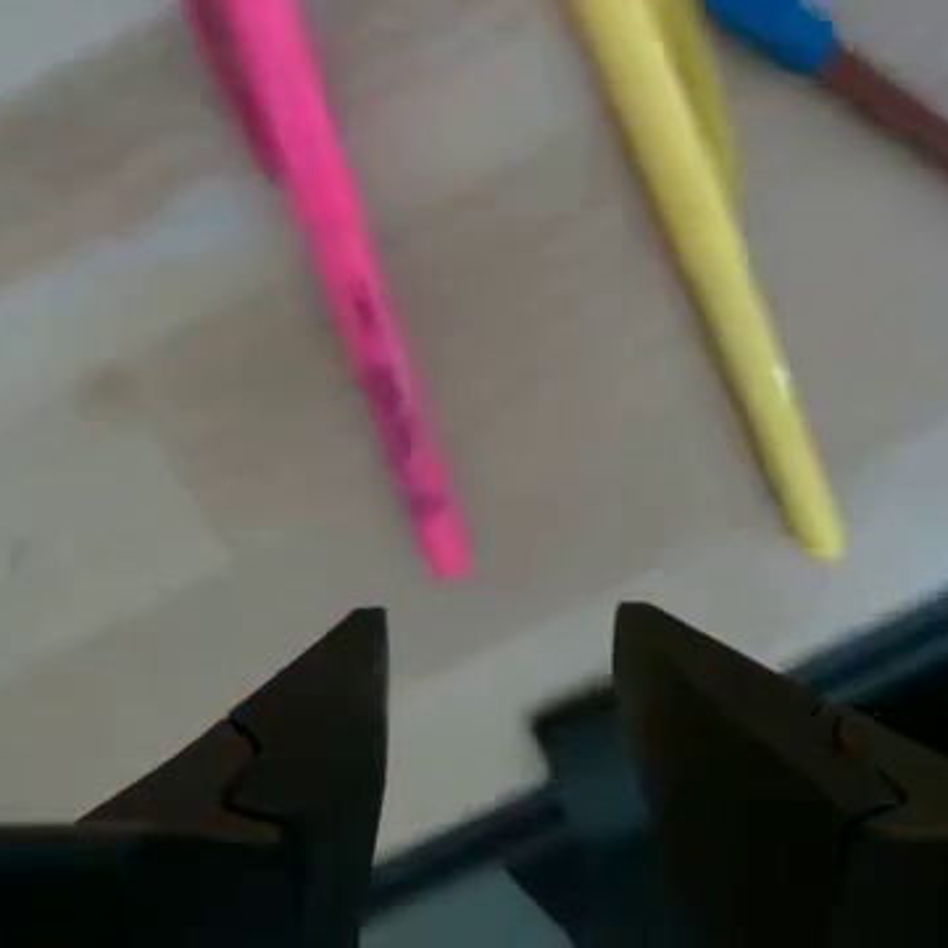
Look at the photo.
Relative to where the hand is now, is the blue cap @ (x=788, y=43) left or right?
(a) right (b) left
a
how to center the jaws on the pink pen? left or right, up or down, how much
(a) right: 3.4 centimetres, then up: 6.3 centimetres (b) left: 3.4 centimetres, then up: 6.3 centimetres (c) left: 3.4 centimetres, then down: 6.3 centimetres (d) right: 3.4 centimetres, then down: 6.3 centimetres
b
Up-down offset from the TCP line to the blue cap @ (x=788, y=43), per the wrist camera?
(a) up: 7.9 centimetres (b) down: 7.9 centimetres
a
Along the gripper's pointing direction, would the blue cap @ (x=788, y=43) lie beyond a 4 centimetres advance?
(a) No (b) Yes
b
I want to know how far the pink pen is from the camera.
(a) 5.7 centimetres (b) 15.5 centimetres (c) 25.4 centimetres (d) 9.4 centimetres
b
